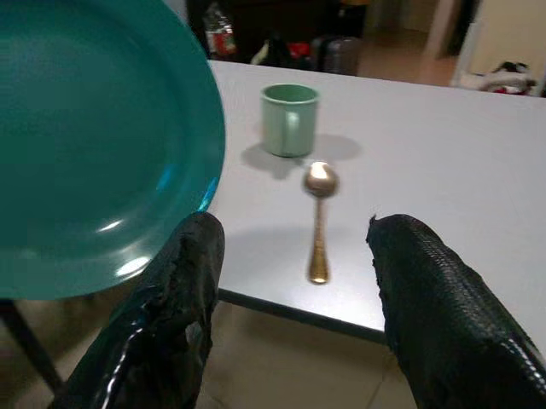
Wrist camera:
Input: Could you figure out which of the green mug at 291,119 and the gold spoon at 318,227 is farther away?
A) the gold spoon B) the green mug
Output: B
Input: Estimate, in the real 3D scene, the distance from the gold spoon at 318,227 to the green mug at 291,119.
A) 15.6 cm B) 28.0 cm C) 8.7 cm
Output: A
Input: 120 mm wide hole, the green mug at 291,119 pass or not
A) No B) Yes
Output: B
